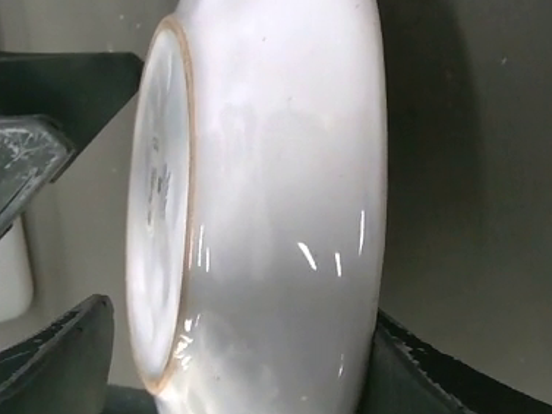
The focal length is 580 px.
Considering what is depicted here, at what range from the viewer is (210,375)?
127 mm

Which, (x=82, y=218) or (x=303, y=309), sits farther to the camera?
(x=82, y=218)

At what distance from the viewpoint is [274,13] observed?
0.128 metres

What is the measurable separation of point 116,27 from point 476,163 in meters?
0.249

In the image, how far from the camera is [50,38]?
428 mm

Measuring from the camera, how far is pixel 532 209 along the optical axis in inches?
6.50

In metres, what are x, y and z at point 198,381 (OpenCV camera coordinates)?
(-0.018, 0.040, 0.130)

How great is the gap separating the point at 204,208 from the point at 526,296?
99 millimetres

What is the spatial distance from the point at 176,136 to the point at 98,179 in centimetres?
25.3

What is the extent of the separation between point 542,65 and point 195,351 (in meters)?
0.118

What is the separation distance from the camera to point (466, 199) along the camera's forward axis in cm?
18.0

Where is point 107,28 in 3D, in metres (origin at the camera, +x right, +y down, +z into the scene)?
(-0.105, -0.111, 0.354)

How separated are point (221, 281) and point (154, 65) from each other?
0.293ft

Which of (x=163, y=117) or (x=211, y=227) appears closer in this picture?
(x=211, y=227)

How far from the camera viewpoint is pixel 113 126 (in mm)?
360

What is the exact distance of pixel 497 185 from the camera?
17.2 cm

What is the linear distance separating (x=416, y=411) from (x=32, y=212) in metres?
0.482

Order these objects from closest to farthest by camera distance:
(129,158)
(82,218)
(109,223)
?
1. (129,158)
2. (109,223)
3. (82,218)

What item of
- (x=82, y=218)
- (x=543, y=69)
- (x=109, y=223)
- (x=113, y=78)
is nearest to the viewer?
(x=543, y=69)

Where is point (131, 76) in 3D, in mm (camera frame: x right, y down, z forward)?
(-61, -55, 241)

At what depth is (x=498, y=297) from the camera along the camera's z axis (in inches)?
6.88

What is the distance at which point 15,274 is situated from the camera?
50.2 centimetres

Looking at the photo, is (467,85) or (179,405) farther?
(467,85)
